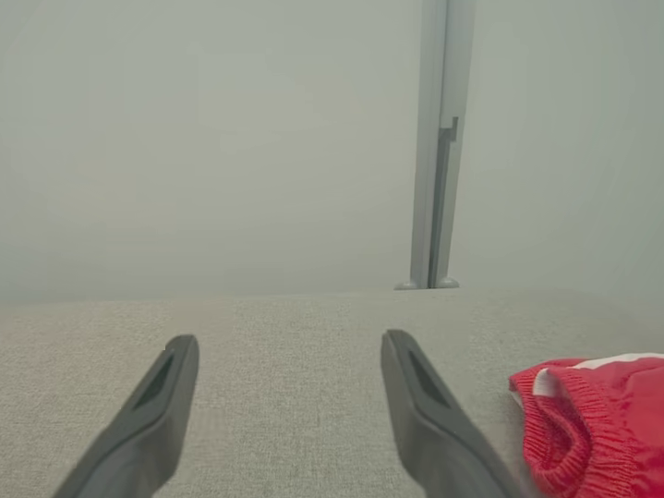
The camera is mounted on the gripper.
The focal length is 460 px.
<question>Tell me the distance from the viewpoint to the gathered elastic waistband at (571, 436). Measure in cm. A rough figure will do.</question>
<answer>approx. 24 cm</answer>
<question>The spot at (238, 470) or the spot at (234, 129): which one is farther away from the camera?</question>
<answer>the spot at (234, 129)</answer>
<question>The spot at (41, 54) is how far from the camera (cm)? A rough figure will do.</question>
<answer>approx. 63 cm</answer>
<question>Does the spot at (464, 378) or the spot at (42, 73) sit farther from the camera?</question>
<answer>the spot at (42, 73)</answer>
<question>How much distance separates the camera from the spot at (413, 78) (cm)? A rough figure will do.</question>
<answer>approx. 69 cm</answer>
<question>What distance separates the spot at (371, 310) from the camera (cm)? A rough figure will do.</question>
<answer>approx. 42 cm</answer>
